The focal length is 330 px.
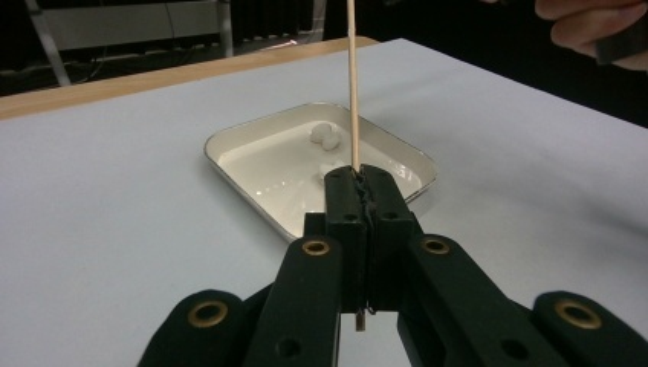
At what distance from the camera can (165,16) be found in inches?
59.40

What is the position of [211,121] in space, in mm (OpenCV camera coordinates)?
(-111, -62, 327)

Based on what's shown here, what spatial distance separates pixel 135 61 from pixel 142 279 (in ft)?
6.577

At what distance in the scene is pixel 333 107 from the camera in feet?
1.115

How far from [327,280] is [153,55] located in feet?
7.284

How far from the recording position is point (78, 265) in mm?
192

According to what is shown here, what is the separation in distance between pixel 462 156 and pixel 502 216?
8.1 centimetres

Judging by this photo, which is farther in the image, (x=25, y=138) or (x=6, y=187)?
(x=25, y=138)

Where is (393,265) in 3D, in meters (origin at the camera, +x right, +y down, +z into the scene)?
(0.017, 0.020, 0.080)

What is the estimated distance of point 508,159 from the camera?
32.9 centimetres

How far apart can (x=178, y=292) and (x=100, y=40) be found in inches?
65.13

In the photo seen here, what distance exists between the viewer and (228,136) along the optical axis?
0.933 feet

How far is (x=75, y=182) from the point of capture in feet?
0.800

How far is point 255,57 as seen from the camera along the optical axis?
522mm

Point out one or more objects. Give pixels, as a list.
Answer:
- thin wooden skewer (352, 84)

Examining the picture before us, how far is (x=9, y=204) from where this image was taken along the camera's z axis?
22.2 cm

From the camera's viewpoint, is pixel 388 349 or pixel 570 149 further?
pixel 570 149

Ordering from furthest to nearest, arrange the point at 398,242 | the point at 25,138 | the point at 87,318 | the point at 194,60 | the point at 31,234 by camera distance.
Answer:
the point at 194,60 > the point at 25,138 > the point at 31,234 > the point at 87,318 > the point at 398,242
